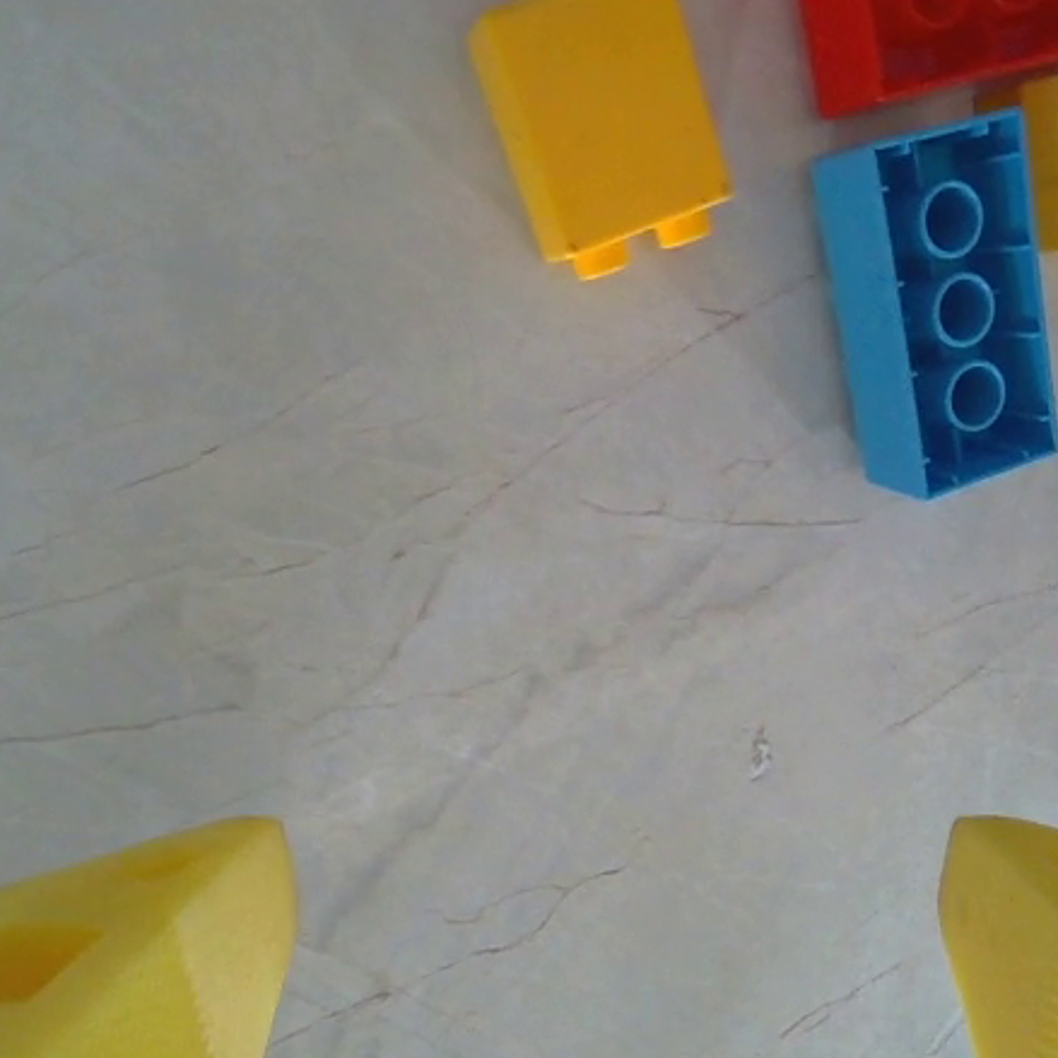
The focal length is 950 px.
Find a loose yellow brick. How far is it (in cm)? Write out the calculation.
Pixel: (601, 112)
Endpoints: (507, 154), (705, 95)
Span in the image = sqrt((705 - 507)^2 + (154 - 95)^2) = 207 px
True span ≈ 3.4 cm
Distance from the camera = focal length * true span / span in the image = 950 * 3.4 / 207 = 15.6 cm
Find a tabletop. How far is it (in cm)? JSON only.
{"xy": [336, 531], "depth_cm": 16.4}
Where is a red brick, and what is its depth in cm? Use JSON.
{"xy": [986, 13], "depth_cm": 15.9}
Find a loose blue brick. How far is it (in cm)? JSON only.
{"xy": [938, 302], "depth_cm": 16.6}
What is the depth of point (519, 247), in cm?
16.4
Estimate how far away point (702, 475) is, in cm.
18.4
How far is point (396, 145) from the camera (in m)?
0.154
